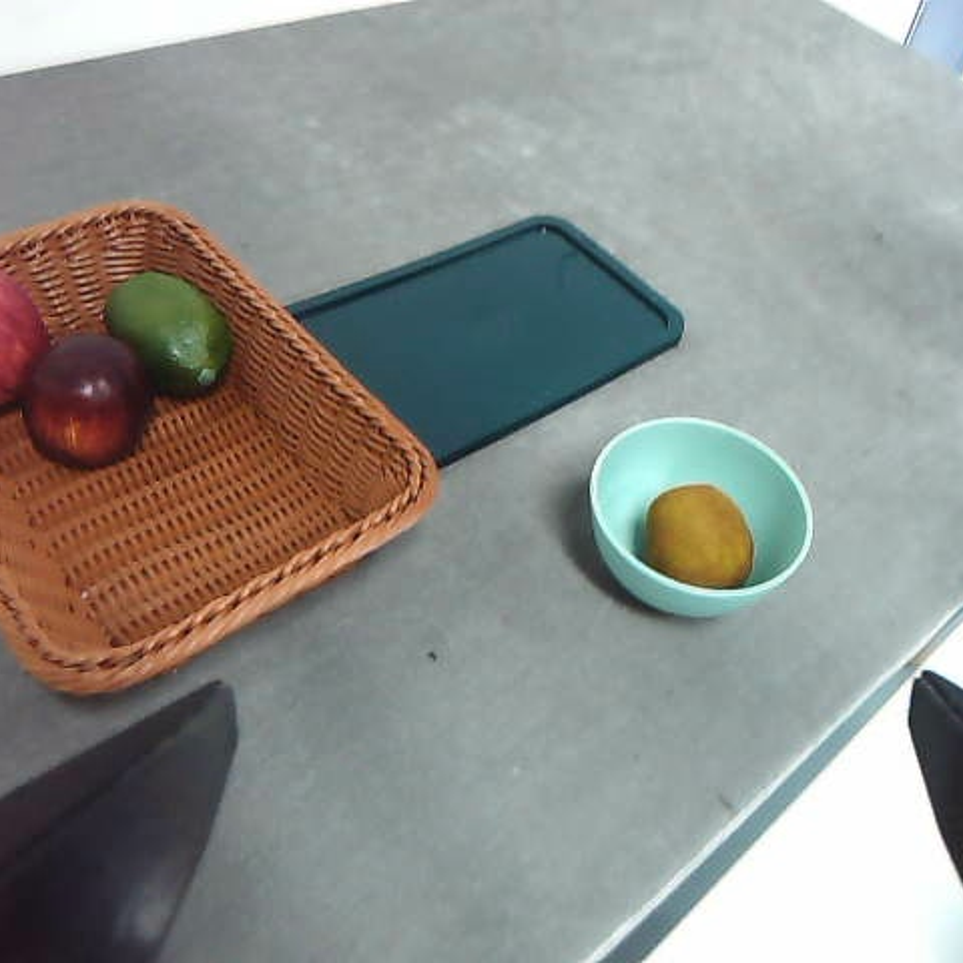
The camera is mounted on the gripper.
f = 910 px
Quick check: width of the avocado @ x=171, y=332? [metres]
about 0.048 m
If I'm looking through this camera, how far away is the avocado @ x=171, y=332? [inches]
about 19.3 in
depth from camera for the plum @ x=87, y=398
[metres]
about 0.450 m
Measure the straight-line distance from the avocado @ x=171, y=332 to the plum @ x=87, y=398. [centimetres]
about 6.2 cm
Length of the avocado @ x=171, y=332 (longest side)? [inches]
about 3.0 in
